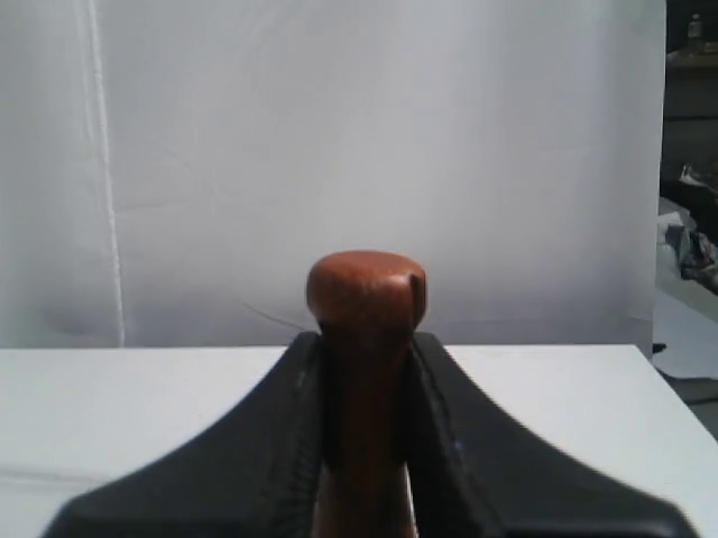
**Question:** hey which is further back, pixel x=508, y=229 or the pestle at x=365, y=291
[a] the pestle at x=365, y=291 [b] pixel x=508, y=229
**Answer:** b

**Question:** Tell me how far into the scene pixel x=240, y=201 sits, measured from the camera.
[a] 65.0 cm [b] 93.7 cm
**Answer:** a

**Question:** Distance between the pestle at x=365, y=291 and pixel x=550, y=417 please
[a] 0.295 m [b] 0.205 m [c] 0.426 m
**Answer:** c

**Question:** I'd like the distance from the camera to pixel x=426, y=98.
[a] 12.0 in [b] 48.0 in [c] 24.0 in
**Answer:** c

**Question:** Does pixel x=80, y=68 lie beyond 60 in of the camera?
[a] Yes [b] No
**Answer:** b

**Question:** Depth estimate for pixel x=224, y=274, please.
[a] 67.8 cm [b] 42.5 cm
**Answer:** a

